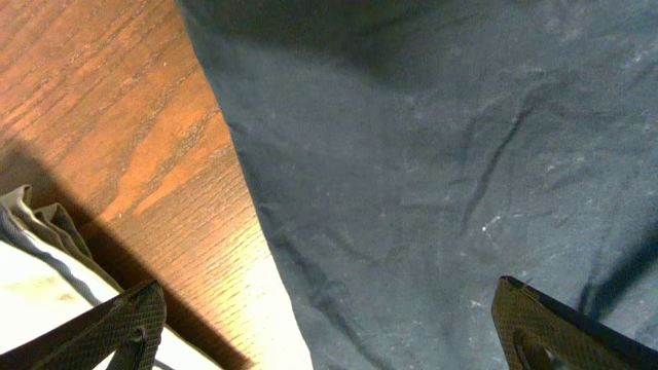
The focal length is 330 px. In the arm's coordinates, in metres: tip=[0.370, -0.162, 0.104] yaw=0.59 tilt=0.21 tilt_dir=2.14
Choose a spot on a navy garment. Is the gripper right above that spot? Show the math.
Navy garment: at (442, 121)
Going straight down, the gripper lands at: (326, 202)
Offset right in the picture ≈ 0.059 m
Offset up in the picture ≈ 0.049 m
Picture right, in the arm's axes = (cos(yaw), sin(yaw)) = (cos(0.59), sin(0.59)) = (0.831, 0.556)
Picture up, in the arm's axes = (-sin(yaw), cos(yaw)) = (-0.556, 0.831)
Move = offset right · picture right + offset up · picture up = 0.059 · (0.831, 0.556) + 0.049 · (-0.556, 0.831) = (0.022, 0.074) m
Target = tip + move = (0.370, -0.162) + (0.022, 0.074) = (0.392, -0.088) m
Distance to move = √(0.022² + 0.074²) = 0.077 m
Lined up (within 0.02 m)? 0.077 ≥ 0.02, so no
